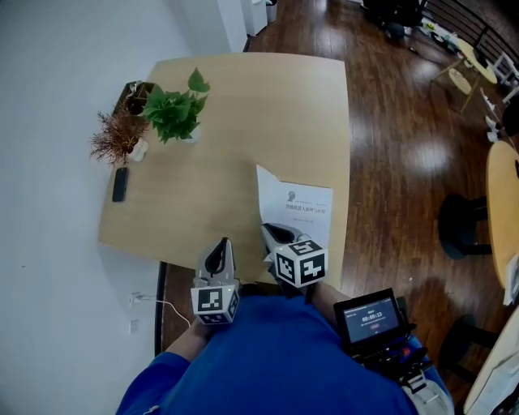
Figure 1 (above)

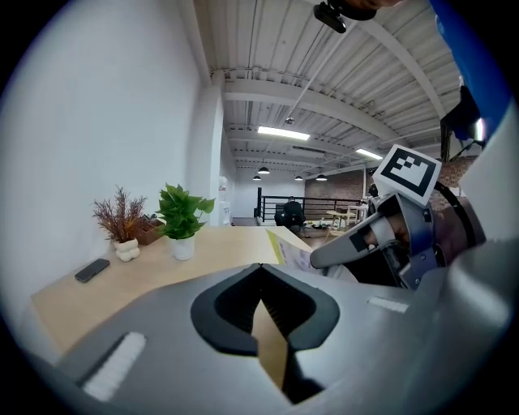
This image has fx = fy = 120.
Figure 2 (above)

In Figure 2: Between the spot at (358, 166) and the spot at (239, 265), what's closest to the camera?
The spot at (239, 265) is closer.

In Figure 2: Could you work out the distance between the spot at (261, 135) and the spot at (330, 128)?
That's roughly 2.04 m.

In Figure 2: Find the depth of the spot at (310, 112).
That's 2.31 m.

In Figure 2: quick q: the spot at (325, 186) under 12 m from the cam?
yes

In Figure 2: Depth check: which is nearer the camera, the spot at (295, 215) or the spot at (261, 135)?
The spot at (295, 215) is the nearer one.

